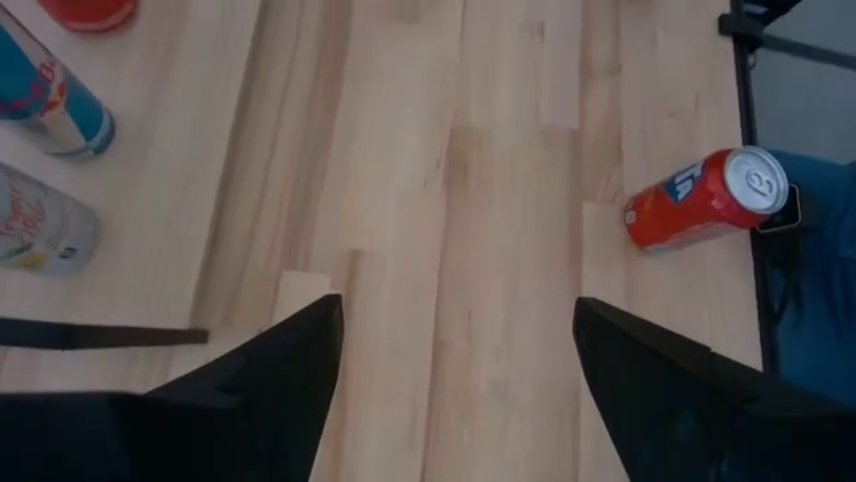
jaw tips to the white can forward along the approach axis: 14.7 cm
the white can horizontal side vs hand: Left
